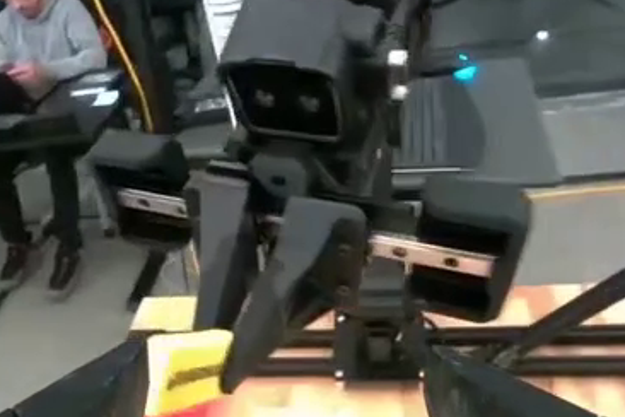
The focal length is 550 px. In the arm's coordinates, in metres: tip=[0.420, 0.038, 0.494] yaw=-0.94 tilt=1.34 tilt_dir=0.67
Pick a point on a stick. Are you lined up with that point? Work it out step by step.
Stick: pixel (185, 373)
Going straight down, the gripper lands: below the picture
Error right in the picture ≈ -0.034 m
Error up in the picture ≈ 0.053 m
Picture right, in the arm's axes = (cos(yaw), sin(yaw)) = (cos(-0.94), sin(-0.94)) = (0.590, -0.808)
Picture up, in the arm's axes = (-sin(yaw), cos(yaw)) = (0.808, 0.590)
Move = error right × picture right + error up × picture up = -0.034 × (0.590, -0.808) + 0.053 × (0.808, 0.590) = (0.023, 0.059) m
New position = tip + move = (0.420, 0.038) + (0.023, 0.059) = (0.443, 0.097) m
Length of the move = √(0.023² + 0.059²) = 0.063 m
Lined up (within 0.02 m)? 0.063 ≥ 0.02, so no
